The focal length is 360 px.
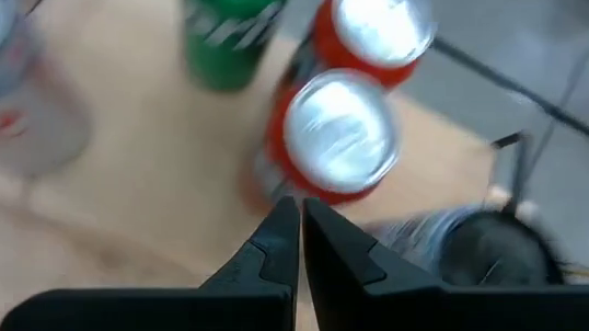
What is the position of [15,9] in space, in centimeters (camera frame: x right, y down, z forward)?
(-11.4, -6.4, 13.6)

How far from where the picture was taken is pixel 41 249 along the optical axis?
0.341 metres

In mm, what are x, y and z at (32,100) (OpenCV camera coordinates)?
(-121, -30, 155)

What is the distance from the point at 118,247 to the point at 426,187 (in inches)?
12.11

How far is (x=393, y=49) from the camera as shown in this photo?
0.602ft

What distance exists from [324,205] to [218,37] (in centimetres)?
14.5

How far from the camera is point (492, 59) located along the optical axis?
175.7 centimetres

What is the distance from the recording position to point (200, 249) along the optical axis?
24.9 centimetres

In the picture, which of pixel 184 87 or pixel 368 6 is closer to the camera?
pixel 368 6

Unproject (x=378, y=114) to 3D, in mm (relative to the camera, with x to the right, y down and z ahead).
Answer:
(39, -24, 171)

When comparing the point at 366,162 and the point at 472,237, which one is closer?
the point at 472,237

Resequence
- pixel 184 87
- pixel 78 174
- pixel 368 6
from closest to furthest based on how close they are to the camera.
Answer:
pixel 368 6 → pixel 78 174 → pixel 184 87

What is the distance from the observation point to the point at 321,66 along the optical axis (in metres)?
0.198

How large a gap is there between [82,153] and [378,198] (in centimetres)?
22.6

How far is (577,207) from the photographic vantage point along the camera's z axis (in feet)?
5.518

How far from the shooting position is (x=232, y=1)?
0.178 metres

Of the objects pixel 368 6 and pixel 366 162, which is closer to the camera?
pixel 366 162

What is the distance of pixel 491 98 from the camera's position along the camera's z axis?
1697 millimetres

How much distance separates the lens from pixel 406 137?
32.1 centimetres

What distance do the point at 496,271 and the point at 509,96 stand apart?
1896 millimetres

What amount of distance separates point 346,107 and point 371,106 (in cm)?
1.3

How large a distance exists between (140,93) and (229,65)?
0.259ft

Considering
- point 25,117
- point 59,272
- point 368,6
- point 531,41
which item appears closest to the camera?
point 25,117
